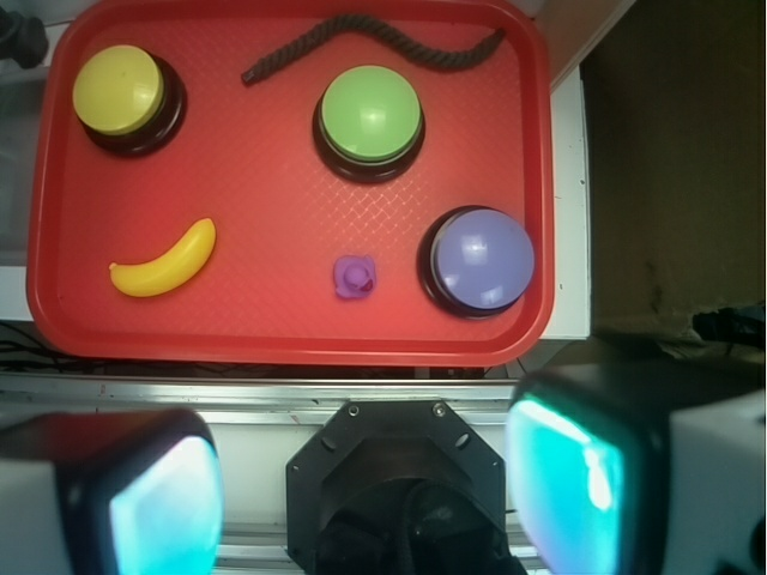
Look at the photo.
- Measure the straight-line distance from the yellow button at <121, 92> to the pale green button at <372, 119>. Measure in millimeters. Roughly is fine.
- 185mm
- Let's figure out how wide the small purple duck is. Measure in millimeters. Roughly is fine.
- 31mm
- To pick up the purple button at <482, 259>, how wide is it across? Measure in millimeters. Roughly is fine.
- 76mm
- Length of the straight line joining the red tray at <288, 322> and the glossy yellow toy banana at <164, 259>? Measure in millimeters. Roughly is fine.
- 101mm
- How long would a straight line from the small purple duck at <354, 277> to the purple button at <482, 259> be? Measure in millimeters. Roughly is fine.
- 91mm
